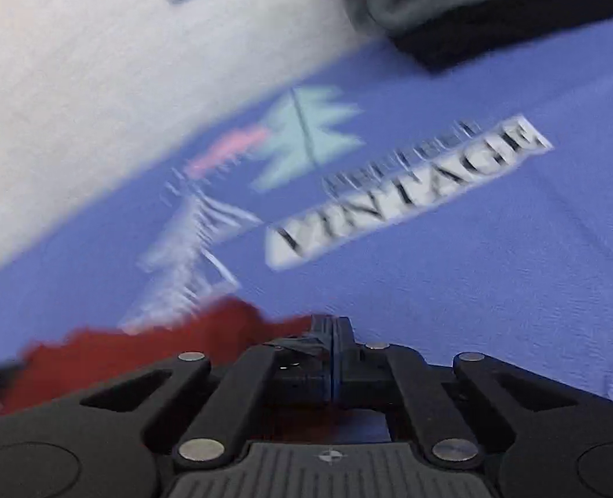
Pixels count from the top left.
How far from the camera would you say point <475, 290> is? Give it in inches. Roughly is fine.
7 inches.
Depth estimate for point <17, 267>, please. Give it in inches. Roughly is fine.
20 inches.
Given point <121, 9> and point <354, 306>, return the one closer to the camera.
Point <354, 306>.
